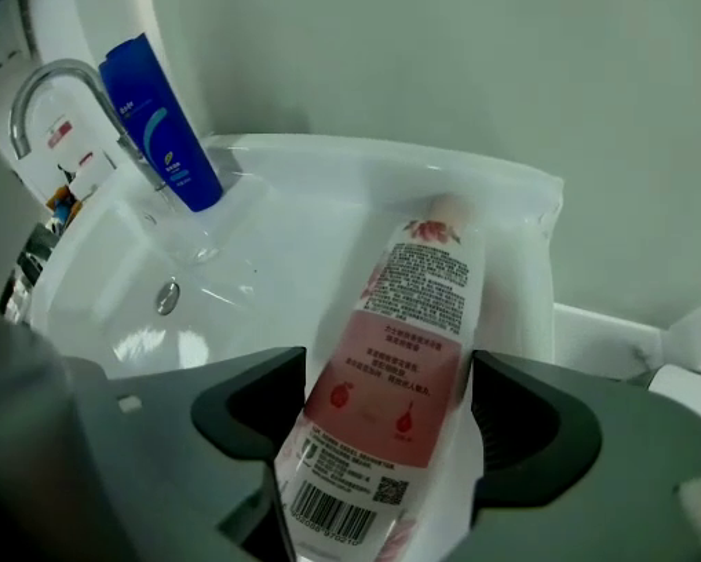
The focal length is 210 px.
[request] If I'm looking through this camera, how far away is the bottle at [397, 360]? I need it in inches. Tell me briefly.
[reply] The bottle at [397, 360] sits 2.8 in from the camera.
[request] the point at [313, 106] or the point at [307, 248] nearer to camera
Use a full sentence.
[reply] In the depth comparison of the point at [313, 106] and the point at [307, 248], the closer one is the point at [307, 248].
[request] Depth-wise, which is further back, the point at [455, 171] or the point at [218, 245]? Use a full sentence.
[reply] Between the point at [455, 171] and the point at [218, 245], the more distant from the lens is the point at [218, 245].
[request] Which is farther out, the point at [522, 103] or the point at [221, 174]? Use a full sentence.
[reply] Checking the point at [522, 103] against the point at [221, 174], the farther from the camera turns out to be the point at [221, 174].
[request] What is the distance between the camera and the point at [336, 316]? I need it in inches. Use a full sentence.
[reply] In this image, the depth of the point at [336, 316] is roughly 5.8 in.
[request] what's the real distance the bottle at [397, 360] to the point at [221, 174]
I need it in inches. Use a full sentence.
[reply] Going straight from the bottle at [397, 360] to the point at [221, 174] covers 10.9 in.
